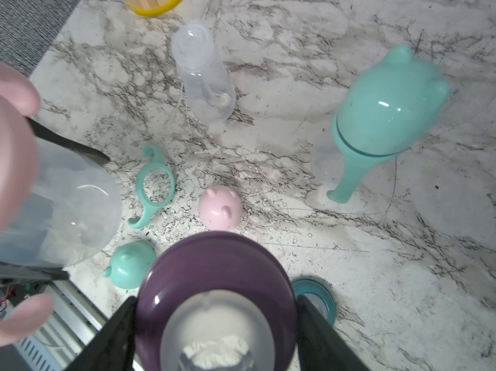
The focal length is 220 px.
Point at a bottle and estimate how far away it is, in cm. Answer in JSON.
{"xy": [209, 86], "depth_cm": 29.3}
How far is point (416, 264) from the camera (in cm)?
27.8
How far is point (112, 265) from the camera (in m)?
0.317
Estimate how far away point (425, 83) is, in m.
0.150
